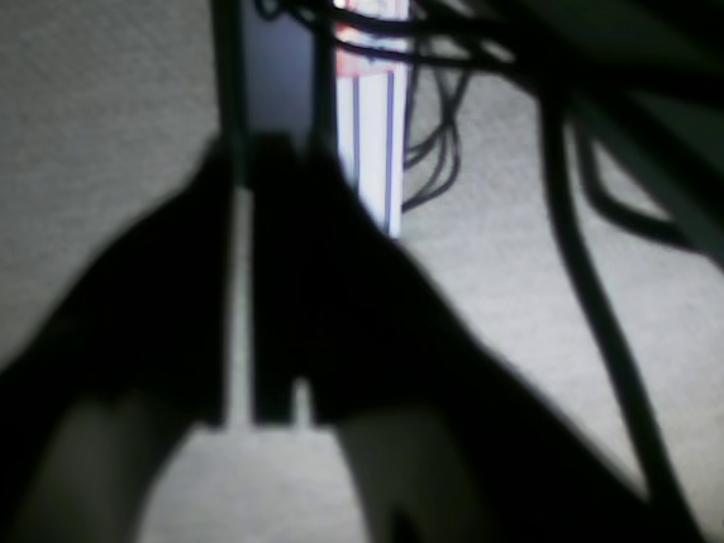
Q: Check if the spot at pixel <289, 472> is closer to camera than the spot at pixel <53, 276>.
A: no
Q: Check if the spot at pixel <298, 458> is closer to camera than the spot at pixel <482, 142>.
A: no
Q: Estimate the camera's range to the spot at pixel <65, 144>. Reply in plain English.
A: Somewhere near 60.8 cm.
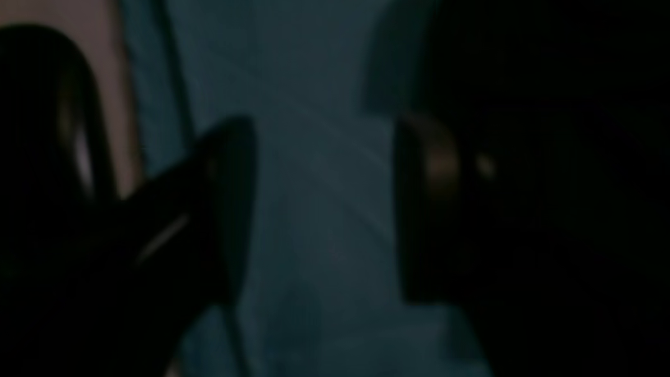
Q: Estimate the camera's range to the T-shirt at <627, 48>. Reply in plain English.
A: Somewhere near 18.3 cm.
